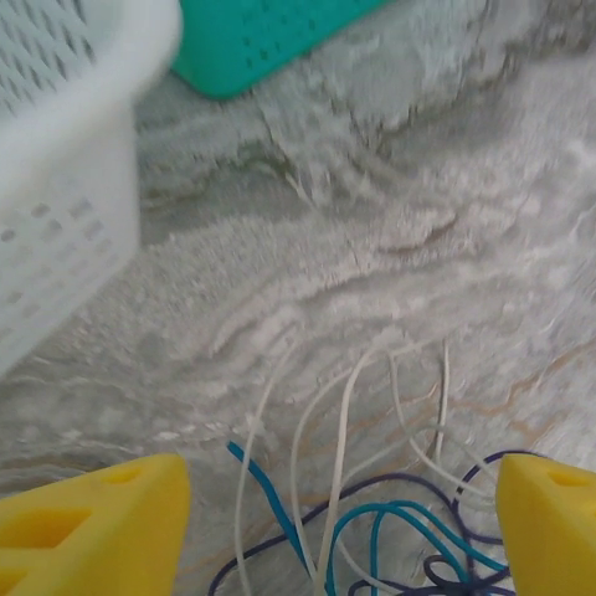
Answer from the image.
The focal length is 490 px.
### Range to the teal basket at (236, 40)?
208 millimetres.

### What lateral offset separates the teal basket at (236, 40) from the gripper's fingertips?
Left by 46 millimetres.

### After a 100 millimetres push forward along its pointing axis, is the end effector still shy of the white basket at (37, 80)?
Yes.

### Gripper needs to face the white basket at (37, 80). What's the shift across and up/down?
Left by 116 millimetres, then up by 68 millimetres.

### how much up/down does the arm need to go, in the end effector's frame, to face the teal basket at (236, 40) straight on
Up by 82 millimetres.

